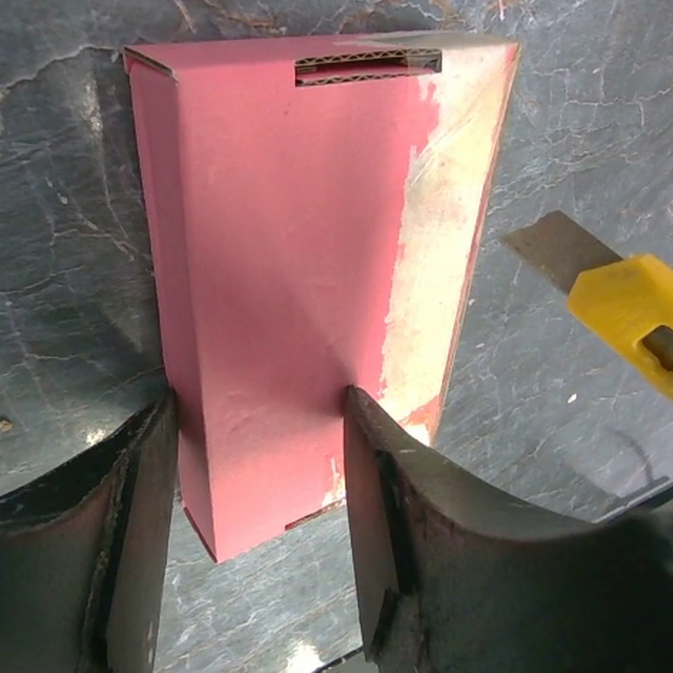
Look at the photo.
1. If the robot was trying to centre the knife at 645,324, did its aim overshoot to the left?
A) yes
B) no
A) yes
2. Would pulling the knife at 645,324 to the left bring it closer to the centre of the photo?
A) yes
B) no
A) yes
